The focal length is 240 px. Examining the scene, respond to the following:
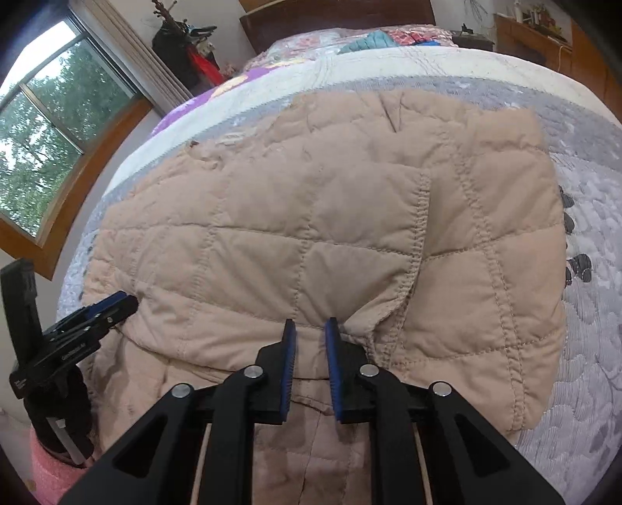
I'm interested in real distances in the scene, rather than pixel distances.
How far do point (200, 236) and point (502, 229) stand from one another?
0.648 feet

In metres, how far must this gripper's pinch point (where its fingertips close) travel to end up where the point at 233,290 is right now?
0.05

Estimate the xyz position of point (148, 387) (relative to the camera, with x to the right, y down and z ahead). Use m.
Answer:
(-0.121, 0.091, 0.127)

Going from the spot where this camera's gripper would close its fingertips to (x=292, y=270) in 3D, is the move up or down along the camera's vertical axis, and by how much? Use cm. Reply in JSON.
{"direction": "up", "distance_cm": 3.3}

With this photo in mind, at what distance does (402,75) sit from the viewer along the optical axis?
217 mm

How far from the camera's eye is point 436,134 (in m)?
0.13

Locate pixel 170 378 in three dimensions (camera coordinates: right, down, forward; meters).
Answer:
(-0.098, 0.079, 0.129)

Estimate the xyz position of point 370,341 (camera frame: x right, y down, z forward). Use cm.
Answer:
(2.4, 3.2, 9.2)

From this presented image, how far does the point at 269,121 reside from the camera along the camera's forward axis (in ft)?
0.78

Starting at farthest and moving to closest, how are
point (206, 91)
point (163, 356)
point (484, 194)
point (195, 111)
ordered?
point (206, 91), point (195, 111), point (163, 356), point (484, 194)

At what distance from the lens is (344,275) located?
11.1 cm

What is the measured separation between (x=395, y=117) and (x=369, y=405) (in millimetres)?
199

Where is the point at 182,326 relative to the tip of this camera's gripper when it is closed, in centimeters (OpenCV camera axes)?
(-8.6, 0.4, 0.8)

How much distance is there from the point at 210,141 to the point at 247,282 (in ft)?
0.81

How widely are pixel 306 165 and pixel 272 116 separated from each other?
15.2 cm

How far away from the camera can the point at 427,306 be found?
9.2cm

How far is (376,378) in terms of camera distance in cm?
6.9

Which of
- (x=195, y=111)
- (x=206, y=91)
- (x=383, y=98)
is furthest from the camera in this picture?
(x=206, y=91)

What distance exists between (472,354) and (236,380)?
9.2 centimetres

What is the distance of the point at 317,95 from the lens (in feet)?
0.74

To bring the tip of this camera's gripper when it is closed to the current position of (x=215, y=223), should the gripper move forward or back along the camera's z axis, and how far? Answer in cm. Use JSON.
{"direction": "forward", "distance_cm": 3.7}

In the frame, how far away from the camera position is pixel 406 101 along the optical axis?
0.561ft

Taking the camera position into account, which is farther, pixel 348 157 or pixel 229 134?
pixel 229 134

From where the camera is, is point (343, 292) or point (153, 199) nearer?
point (343, 292)

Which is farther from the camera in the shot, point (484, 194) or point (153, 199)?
point (153, 199)

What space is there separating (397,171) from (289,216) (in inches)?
2.67

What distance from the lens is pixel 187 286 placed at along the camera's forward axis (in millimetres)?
151
